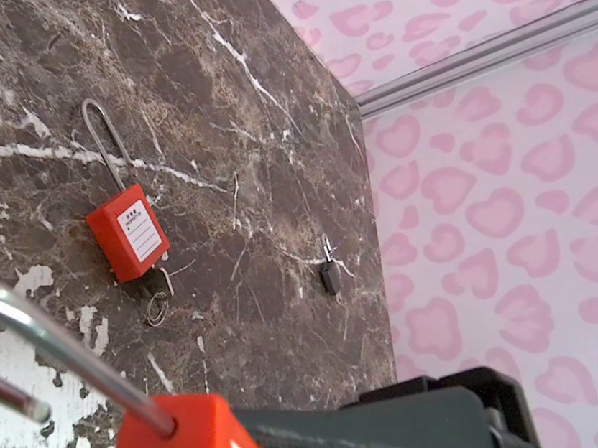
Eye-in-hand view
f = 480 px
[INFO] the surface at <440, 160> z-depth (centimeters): 89
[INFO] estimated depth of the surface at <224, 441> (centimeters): 8
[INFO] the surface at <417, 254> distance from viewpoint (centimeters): 87
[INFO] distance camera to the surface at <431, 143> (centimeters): 90
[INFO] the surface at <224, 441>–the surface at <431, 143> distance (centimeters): 86
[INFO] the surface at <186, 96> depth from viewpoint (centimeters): 41
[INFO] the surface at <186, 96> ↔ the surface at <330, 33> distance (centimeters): 41
